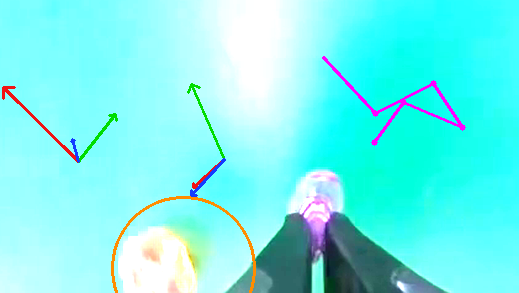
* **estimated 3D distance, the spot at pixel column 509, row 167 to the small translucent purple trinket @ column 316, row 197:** 5 cm.
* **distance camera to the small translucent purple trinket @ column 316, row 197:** 10 cm.
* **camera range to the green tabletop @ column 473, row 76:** 10 cm.
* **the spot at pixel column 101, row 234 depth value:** 12 cm.
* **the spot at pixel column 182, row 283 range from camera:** 12 cm.
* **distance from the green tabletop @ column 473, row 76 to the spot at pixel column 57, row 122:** 12 cm.
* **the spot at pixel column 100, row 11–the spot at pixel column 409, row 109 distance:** 9 cm.
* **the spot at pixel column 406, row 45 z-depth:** 10 cm.
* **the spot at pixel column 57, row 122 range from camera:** 12 cm.
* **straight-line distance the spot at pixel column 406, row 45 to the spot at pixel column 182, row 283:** 9 cm.
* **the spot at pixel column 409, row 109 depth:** 10 cm.
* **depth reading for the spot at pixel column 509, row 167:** 10 cm.
